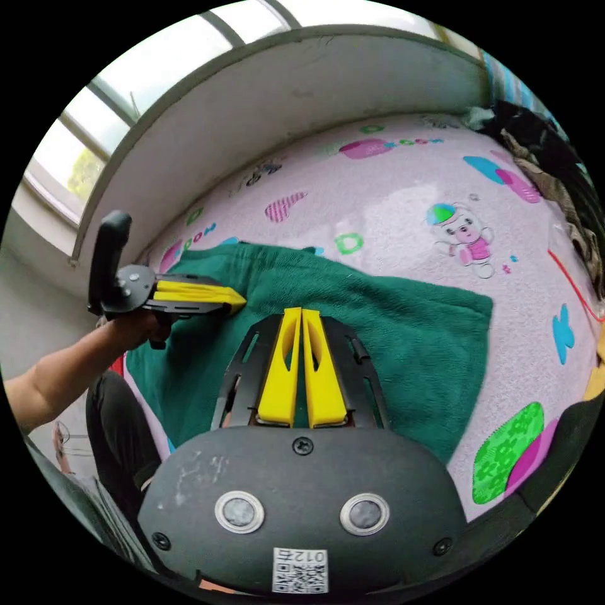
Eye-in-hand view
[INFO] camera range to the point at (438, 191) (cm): 21.1
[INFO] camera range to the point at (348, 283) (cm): 17.3
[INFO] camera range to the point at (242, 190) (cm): 45.1
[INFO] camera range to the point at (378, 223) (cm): 23.7
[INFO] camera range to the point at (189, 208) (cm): 60.8
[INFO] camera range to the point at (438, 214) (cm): 20.1
